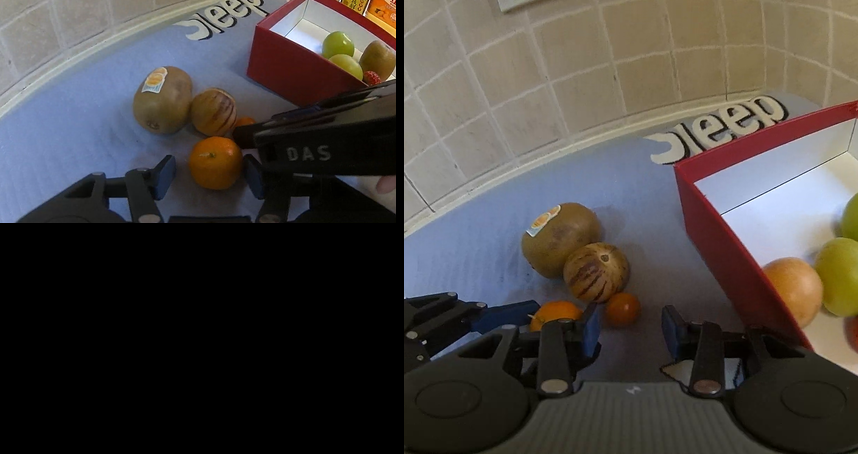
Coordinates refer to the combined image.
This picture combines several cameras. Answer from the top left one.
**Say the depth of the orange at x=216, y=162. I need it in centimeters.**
12.7 centimeters

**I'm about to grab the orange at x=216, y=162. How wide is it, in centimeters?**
3.6 centimeters

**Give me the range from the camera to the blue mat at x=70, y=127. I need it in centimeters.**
16.7 centimeters

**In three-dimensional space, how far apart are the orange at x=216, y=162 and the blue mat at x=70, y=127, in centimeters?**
14.7 centimeters

